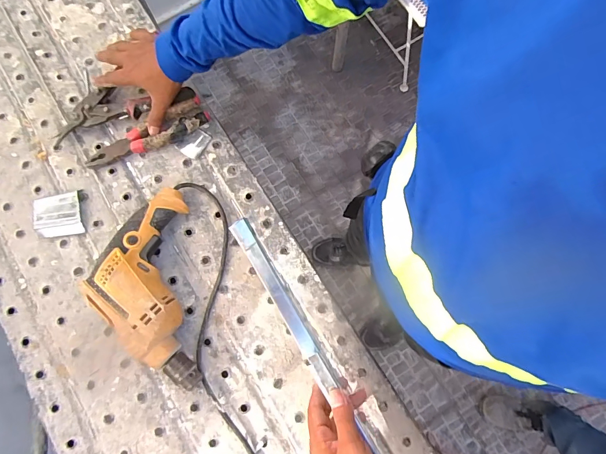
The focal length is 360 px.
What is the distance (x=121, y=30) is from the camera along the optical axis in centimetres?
61.5

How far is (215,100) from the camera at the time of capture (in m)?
1.554

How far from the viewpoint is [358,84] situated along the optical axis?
1.563 m

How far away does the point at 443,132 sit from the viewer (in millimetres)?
250

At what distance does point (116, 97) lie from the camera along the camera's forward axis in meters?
0.584

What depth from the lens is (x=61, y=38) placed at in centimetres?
61.3

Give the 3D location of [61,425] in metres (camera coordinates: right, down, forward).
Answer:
(-0.317, 0.261, 0.471)

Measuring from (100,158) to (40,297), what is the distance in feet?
0.713

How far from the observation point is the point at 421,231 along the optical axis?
287 mm

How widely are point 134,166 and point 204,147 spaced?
11.1 centimetres

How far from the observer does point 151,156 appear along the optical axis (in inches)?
22.00

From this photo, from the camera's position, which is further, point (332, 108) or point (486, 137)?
point (332, 108)

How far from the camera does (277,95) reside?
157.0 centimetres

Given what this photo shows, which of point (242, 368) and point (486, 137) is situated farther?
point (242, 368)

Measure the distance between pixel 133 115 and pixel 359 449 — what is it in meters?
0.542

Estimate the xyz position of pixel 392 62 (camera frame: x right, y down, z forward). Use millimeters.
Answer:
(395, -722, 1581)

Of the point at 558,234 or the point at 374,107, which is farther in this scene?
the point at 374,107

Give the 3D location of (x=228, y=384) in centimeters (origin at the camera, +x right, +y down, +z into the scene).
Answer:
(-10.0, 21.1, 48.3)

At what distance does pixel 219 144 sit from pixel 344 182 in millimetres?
982

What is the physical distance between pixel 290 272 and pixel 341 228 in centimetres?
98.1

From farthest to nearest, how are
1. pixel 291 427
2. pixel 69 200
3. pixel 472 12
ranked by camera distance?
1. pixel 69 200
2. pixel 291 427
3. pixel 472 12

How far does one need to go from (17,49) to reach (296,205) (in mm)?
1004

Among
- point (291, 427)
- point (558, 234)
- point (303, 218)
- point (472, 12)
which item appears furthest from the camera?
point (303, 218)
